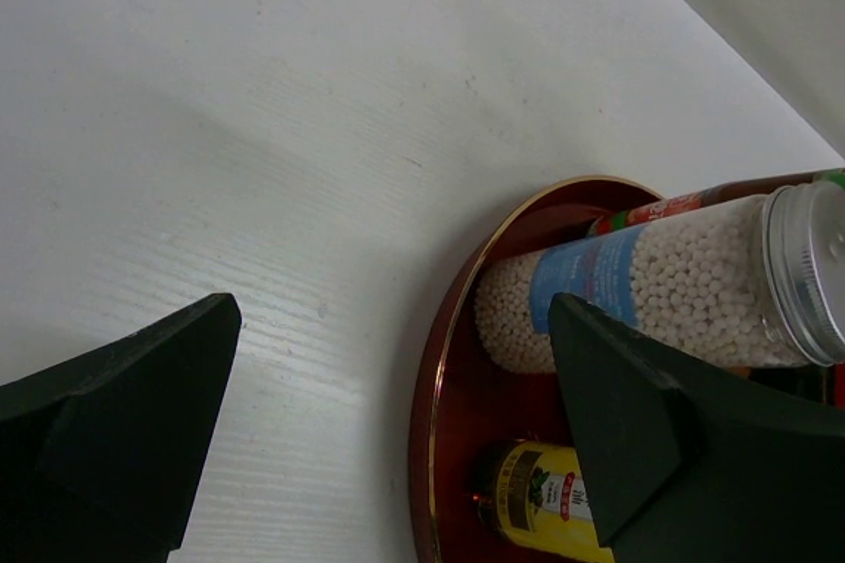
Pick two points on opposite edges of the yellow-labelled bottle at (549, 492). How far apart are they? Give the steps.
Real size ≈ 4.2 cm
Endpoints: (537, 549), (559, 447)
Size in the image = √((559 - 537)² + (549 - 447)²) = 104 px
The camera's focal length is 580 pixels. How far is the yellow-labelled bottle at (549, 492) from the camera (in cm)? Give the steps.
Depth = focal length × real size / size in the image = 580 × 4.2 / 104 = 23.4 cm
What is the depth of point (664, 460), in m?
0.082
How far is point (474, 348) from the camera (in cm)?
27.5
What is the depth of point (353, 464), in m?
0.233
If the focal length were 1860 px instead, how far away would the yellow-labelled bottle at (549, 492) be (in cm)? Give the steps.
Depth = focal length × real size / size in the image = 1860 × 4.2 / 104 = 75.1 cm
